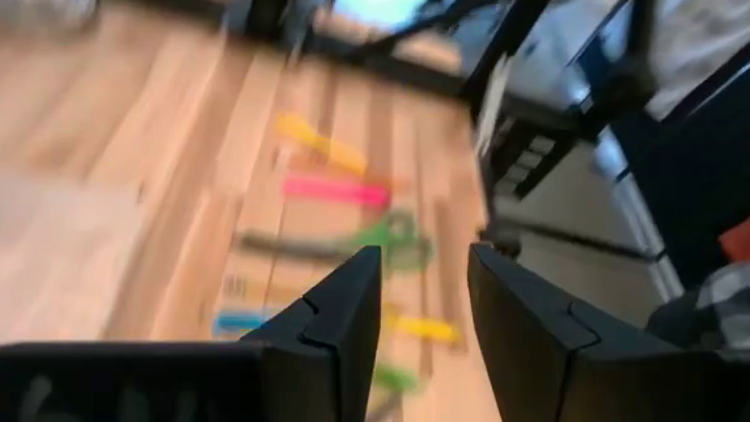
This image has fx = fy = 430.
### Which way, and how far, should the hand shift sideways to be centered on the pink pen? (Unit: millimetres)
left 58

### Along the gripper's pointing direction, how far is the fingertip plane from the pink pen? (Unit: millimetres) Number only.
410

